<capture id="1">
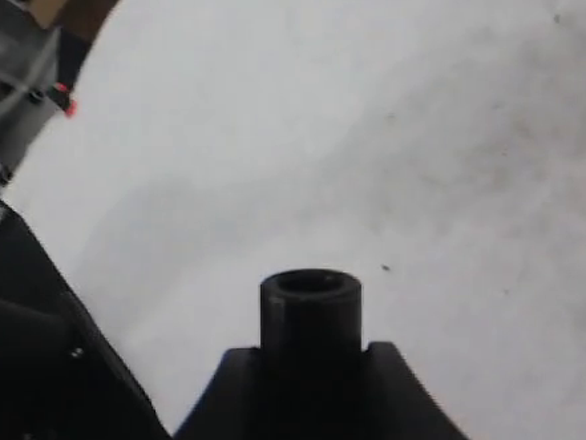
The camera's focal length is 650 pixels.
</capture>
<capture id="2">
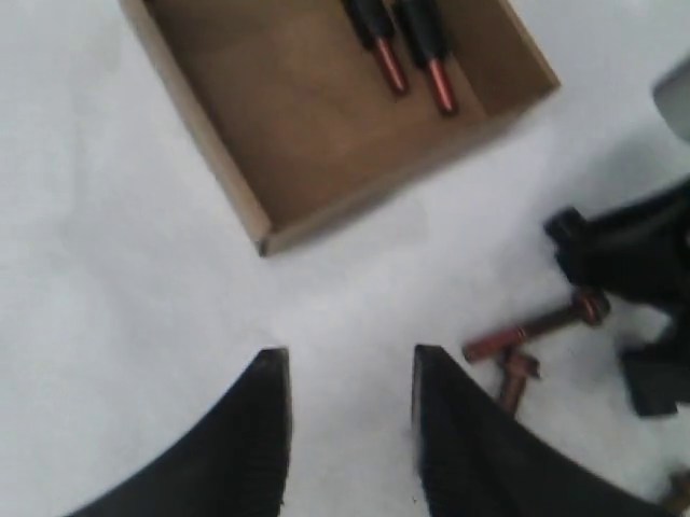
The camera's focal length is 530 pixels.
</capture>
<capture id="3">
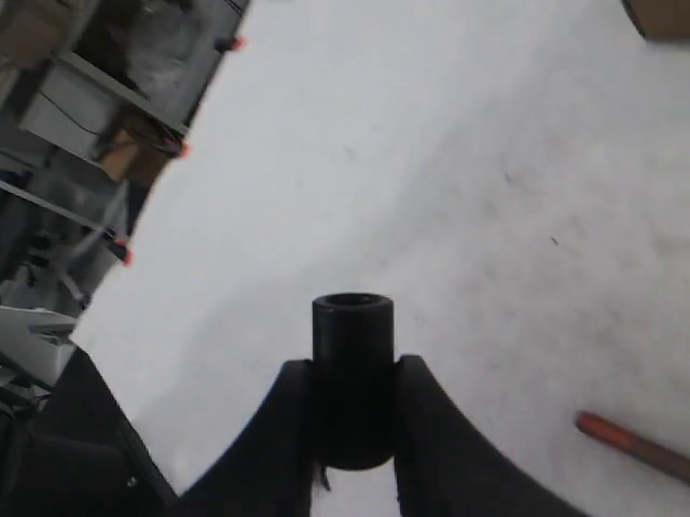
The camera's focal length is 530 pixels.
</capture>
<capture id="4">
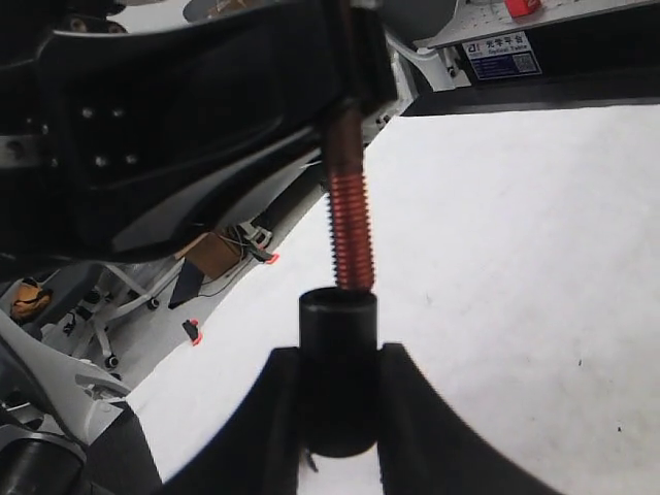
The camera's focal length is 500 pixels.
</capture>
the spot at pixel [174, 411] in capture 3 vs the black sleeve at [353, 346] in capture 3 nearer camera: The black sleeve at [353, 346] in capture 3.
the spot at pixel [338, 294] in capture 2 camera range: 236mm.
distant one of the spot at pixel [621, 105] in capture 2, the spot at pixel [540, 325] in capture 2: The spot at pixel [621, 105] in capture 2.
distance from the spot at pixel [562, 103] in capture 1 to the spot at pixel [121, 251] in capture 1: 333mm.
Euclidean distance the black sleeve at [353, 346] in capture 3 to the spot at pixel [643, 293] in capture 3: 175mm.
